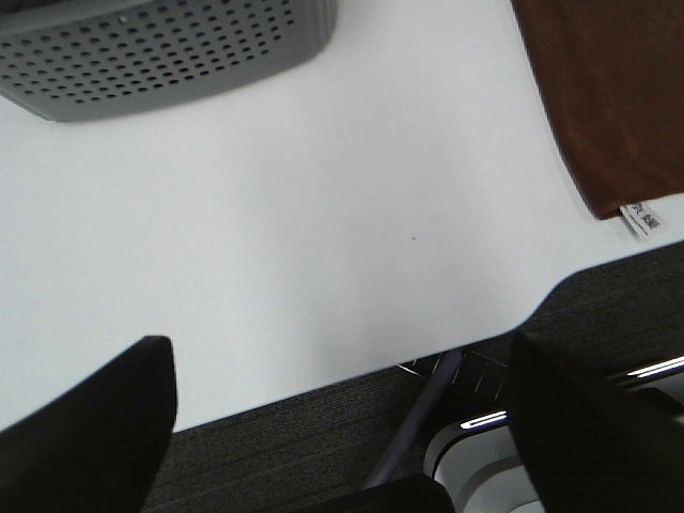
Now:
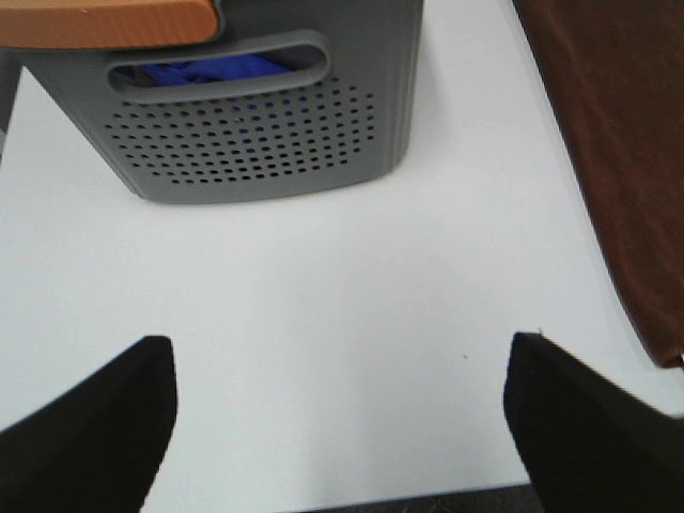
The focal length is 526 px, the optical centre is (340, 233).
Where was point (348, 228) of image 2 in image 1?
[284, 122]
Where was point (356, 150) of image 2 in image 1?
[276, 37]
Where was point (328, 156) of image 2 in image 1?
[246, 49]
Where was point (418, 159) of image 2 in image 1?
[348, 29]
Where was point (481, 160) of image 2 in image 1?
[416, 21]
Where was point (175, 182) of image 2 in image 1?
[81, 102]
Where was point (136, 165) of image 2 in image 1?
[29, 93]
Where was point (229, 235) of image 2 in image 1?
[157, 149]
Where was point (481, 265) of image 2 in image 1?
[425, 144]
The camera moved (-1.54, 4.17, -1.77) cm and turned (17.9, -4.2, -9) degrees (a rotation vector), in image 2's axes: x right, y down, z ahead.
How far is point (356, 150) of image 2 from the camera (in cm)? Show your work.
Same point in image 1: (276, 37)
Lens distortion: small
Corrected for the turn = (276, 37) rotated by (-17.9, 4.2, 9) degrees = (335, 206)
Parallax in y = 206 − 150 = 56 px
Pixels from centre = 206 − 233 = -27 px
Depth = (focal length × move down − pixels from centre × move ahead) / parallax = (526 × 4.17 − (-27) × (-1.77)) / 56 = (2193.42 − 47.79) / 56 = 2145.63 / 56 = 38.3 cm
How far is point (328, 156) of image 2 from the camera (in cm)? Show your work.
Same point in image 1: (246, 49)
Lens distortion: small
Corrected for the turn = (246, 49) rotated by (-17.9, 4.2, 9) degrees = (305, 212)
Parallax in y = 212 − 156 = 56 px
Pixels from centre = 212 − 233 = -21 px
Depth = (focal length × move down − pixels from centre × move ahead) / parallax = (526 × 4.17 − (-21) × (-1.77)) / 56 = (2193.42 − 37.17) / 56 = 2156.25 / 56 = 38.5 cm
